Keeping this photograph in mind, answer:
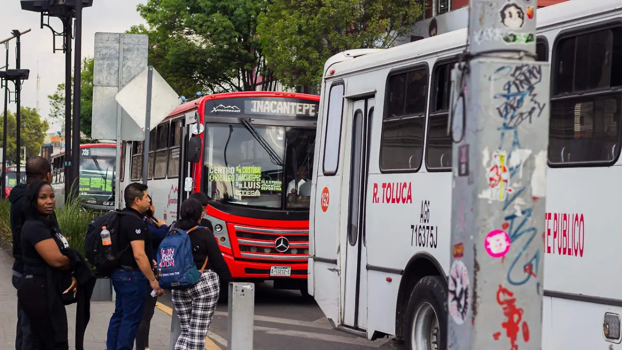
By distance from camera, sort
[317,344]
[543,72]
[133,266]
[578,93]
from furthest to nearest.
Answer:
[317,344]
[133,266]
[578,93]
[543,72]

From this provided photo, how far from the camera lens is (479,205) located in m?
3.30

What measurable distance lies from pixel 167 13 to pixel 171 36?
1.05m

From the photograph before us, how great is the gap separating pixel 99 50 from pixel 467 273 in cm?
983

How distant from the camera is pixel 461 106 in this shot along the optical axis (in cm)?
344

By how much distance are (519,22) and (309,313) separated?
33.4 ft

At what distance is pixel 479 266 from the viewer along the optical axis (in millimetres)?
3297

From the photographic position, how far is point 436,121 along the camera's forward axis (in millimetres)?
7973

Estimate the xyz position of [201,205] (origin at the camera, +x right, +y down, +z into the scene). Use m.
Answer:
(-0.93, 0.26, 7.68)

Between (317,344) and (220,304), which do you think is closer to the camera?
(317,344)

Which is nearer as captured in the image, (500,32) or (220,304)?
(500,32)

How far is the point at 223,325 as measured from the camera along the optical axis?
456 inches

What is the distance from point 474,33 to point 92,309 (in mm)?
10069

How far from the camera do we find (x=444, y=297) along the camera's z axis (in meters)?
7.31

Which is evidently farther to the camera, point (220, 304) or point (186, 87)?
point (186, 87)

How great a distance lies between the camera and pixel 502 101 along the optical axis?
11.0 feet

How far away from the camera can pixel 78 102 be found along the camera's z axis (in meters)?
17.8

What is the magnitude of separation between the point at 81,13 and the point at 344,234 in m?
10.0

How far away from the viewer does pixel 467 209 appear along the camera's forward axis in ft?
11.0

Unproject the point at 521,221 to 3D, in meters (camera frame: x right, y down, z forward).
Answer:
(0.79, 0.17, 3.35)

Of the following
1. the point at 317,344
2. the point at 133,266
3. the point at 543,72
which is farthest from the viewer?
the point at 317,344

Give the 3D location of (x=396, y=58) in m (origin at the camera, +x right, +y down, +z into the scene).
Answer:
(0.84, -1.13, 8.77)

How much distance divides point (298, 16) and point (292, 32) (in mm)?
651
